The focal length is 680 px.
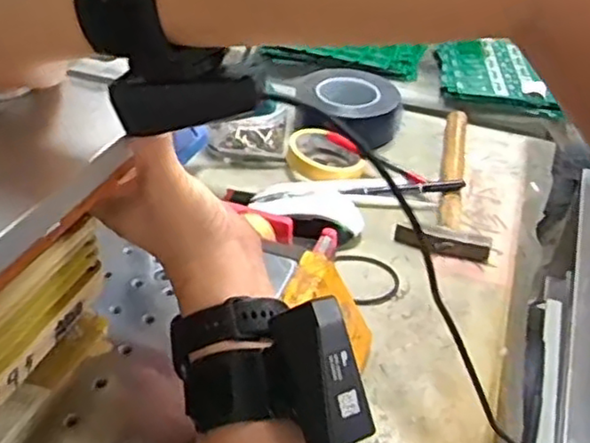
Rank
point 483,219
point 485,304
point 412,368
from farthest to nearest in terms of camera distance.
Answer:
1. point 483,219
2. point 485,304
3. point 412,368

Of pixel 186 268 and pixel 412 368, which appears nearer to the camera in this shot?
pixel 186 268

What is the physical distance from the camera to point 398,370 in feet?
1.814

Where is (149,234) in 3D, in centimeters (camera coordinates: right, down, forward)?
(-8.0, 0.7, 37.9)

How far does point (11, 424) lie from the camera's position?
1.289ft

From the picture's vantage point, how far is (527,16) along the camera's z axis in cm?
21.0

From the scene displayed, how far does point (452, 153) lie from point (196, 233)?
52.5 cm

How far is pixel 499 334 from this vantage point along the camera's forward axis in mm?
597

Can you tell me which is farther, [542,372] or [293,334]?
[542,372]

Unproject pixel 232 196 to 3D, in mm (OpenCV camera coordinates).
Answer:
(-68, -28, 748)

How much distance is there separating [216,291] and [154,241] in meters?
0.047

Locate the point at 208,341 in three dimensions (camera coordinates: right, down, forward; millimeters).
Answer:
(-46, 63, 361)

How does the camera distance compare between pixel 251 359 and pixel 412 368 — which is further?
pixel 412 368

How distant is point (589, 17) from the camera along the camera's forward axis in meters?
0.199

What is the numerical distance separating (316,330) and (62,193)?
0.584 feet

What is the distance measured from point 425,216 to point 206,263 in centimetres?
41.0

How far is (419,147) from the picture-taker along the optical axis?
0.876 m

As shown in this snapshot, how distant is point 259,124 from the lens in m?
0.812

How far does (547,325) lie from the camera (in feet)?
2.602

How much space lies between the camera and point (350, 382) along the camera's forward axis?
32.1 centimetres

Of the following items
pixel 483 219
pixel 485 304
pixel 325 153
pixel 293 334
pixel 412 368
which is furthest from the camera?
pixel 325 153

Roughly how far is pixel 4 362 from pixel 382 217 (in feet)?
1.455

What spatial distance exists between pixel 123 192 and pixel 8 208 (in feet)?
0.241
